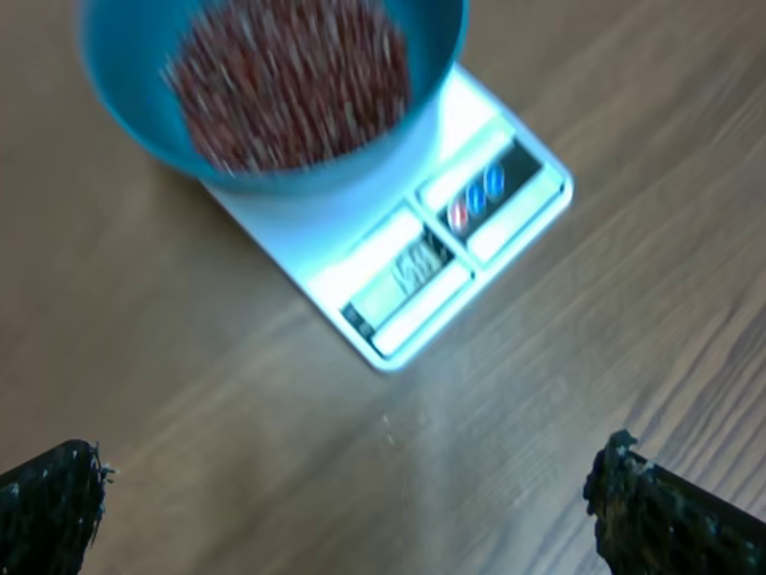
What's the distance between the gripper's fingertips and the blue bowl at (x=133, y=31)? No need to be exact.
It measures 25 cm.
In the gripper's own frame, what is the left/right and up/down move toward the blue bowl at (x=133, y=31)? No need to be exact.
Go 11 cm left and 7 cm up.
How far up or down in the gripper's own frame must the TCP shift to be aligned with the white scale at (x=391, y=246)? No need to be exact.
Go 3 cm down.
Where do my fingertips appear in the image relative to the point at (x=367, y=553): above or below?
The fingertips appear above the point at (x=367, y=553) in the image.
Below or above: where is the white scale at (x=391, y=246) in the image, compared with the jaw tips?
The white scale at (x=391, y=246) appears above the jaw tips in the image.
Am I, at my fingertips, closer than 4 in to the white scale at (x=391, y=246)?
No.
